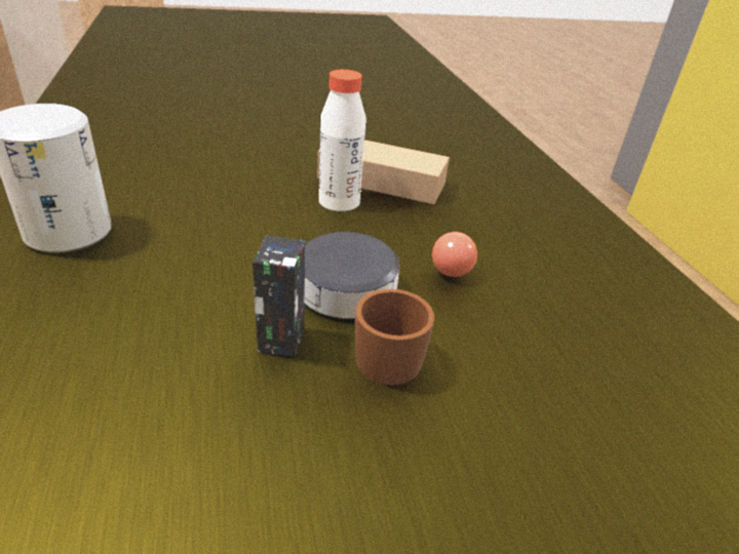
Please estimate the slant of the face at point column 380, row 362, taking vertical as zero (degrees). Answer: 4
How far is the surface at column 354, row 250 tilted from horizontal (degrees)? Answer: 0
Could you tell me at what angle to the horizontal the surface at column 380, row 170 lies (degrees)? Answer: 90
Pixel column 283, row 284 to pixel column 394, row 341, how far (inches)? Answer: 3.2
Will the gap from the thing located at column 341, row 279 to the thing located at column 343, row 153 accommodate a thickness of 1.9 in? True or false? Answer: true
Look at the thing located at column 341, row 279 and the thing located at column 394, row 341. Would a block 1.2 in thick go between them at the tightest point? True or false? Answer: false
